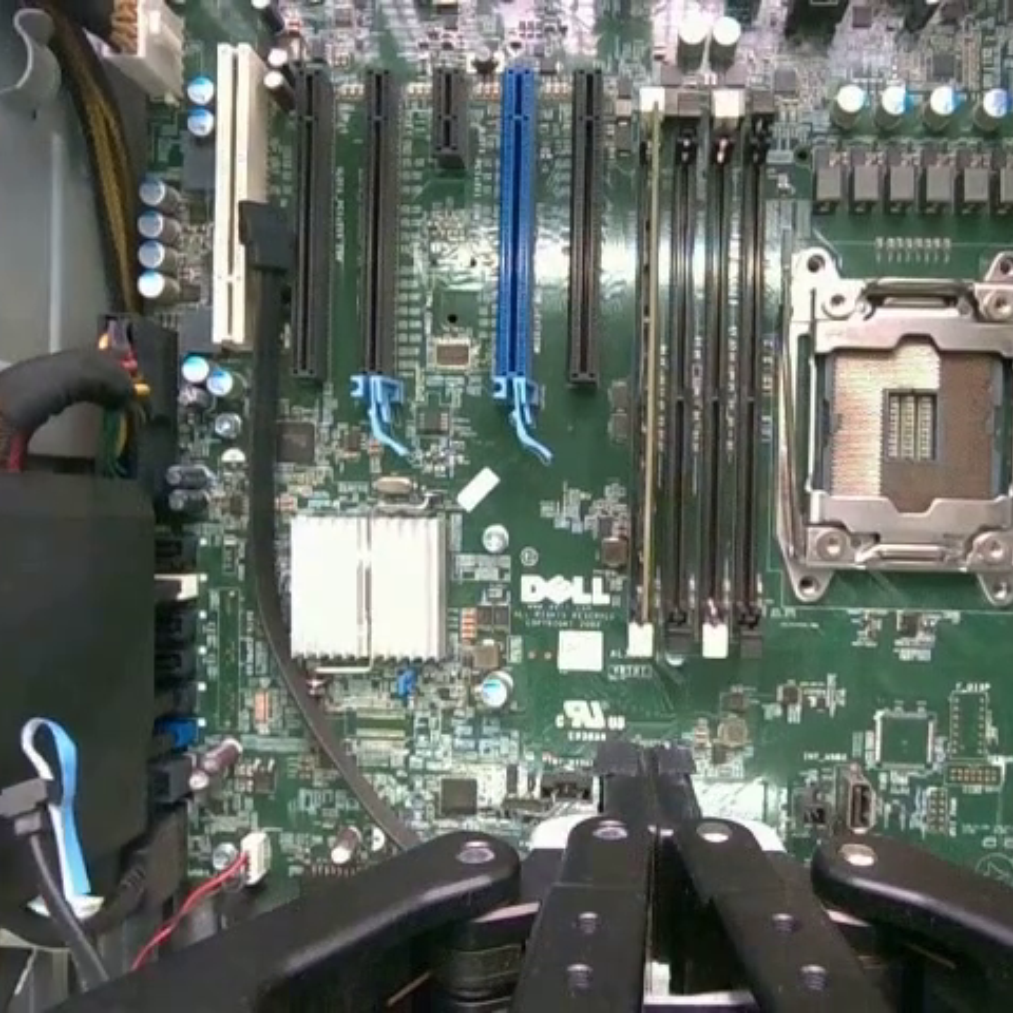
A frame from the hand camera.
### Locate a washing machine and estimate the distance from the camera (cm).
I don't see a washing machine.

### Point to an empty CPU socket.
(916,412)

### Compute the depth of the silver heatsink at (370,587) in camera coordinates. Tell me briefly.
Along the camera's viewing axis, the silver heatsink at (370,587) is 24.5 cm out.

